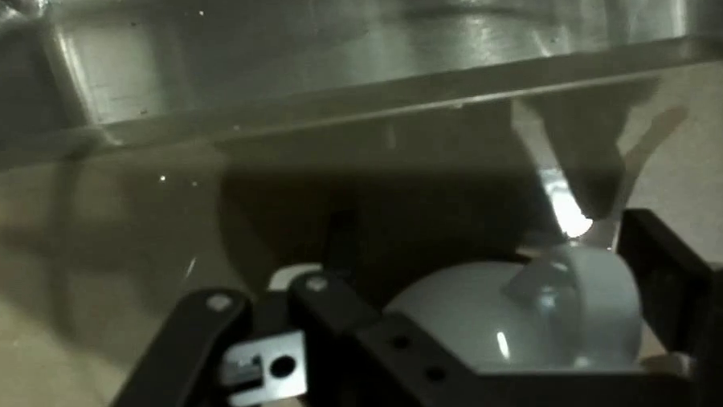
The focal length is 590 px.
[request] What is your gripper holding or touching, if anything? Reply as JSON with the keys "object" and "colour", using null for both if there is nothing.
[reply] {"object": "mug", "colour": "white"}
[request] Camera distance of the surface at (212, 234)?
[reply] 6.8 inches
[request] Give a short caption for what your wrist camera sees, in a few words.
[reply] Gripper with white mug near shiny metal
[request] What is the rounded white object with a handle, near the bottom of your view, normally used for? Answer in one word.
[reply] Drinking
